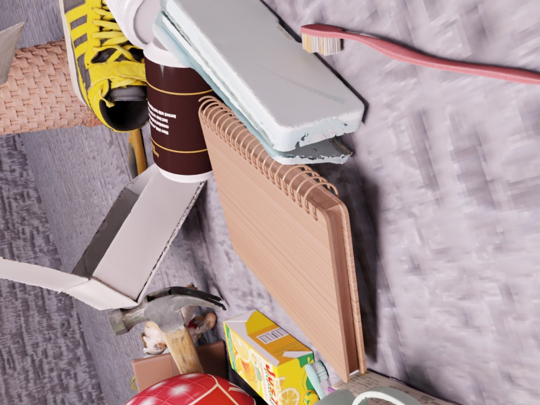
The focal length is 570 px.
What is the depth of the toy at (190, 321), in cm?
77.5
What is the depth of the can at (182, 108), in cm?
53.8
